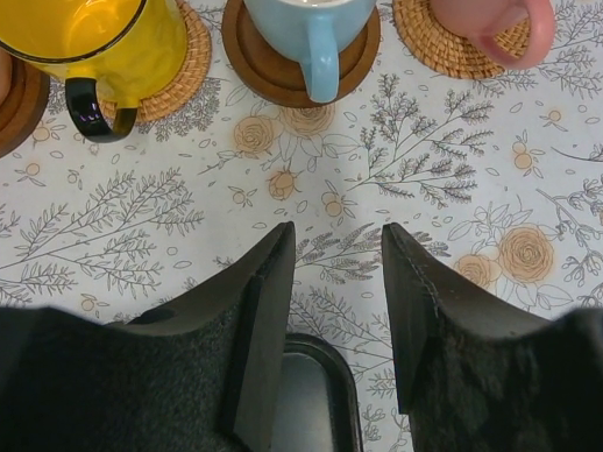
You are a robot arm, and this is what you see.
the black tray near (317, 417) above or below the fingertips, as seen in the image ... below
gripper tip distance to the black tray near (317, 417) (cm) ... 19
